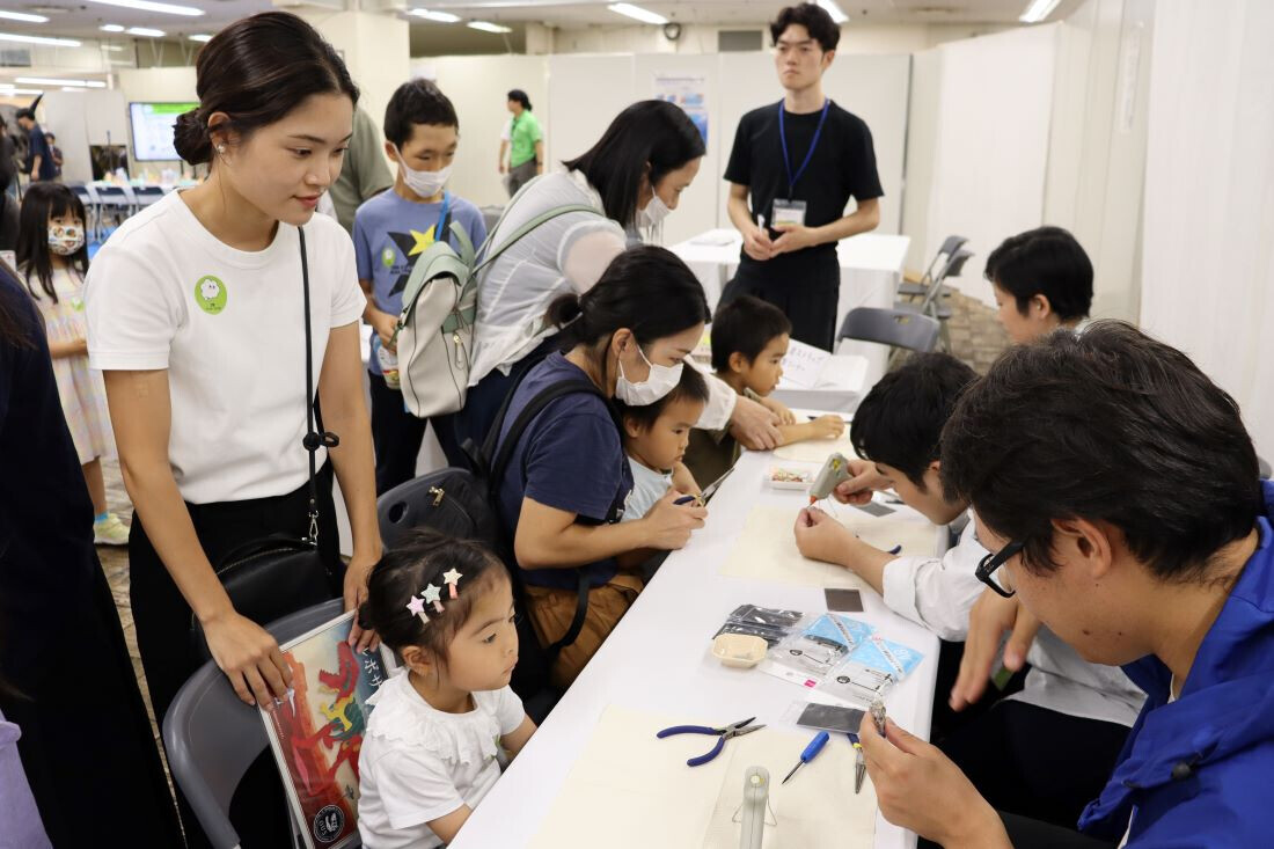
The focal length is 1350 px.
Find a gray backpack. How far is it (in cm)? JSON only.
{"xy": [448, 315], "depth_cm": 213.1}
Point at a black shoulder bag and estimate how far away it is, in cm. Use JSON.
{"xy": [282, 556], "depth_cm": 153.3}
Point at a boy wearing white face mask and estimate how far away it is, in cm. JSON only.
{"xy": [400, 251], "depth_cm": 264.8}
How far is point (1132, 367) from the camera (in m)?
1.071
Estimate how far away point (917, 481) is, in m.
1.786
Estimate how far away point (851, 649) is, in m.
1.523
